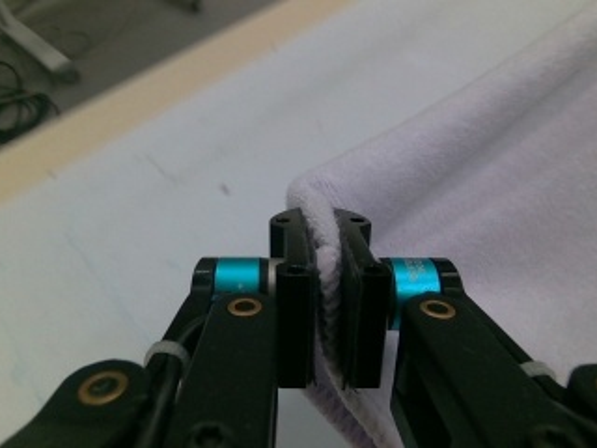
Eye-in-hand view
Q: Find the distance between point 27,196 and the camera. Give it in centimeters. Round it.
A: 26 cm
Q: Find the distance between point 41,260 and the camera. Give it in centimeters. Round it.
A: 23 cm
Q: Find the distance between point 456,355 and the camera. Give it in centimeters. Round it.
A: 6 cm
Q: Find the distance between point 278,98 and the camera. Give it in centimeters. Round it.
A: 30 cm
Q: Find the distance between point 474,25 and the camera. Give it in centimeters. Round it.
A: 35 cm
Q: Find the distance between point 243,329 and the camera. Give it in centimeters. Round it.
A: 6 cm
